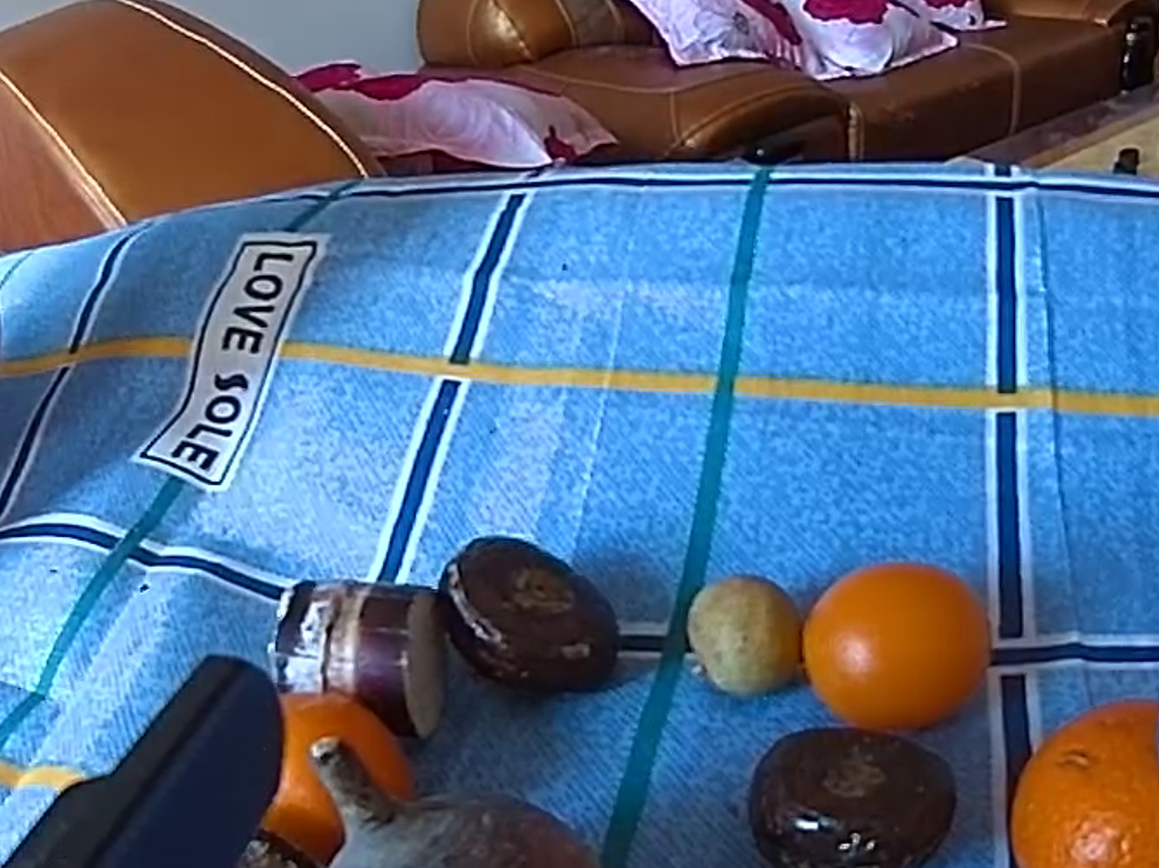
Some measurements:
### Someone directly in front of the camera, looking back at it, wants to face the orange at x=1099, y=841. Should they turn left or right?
left

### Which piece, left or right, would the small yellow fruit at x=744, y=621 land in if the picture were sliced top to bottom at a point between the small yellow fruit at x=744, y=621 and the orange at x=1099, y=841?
left

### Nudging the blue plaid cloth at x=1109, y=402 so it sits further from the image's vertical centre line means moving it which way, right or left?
right

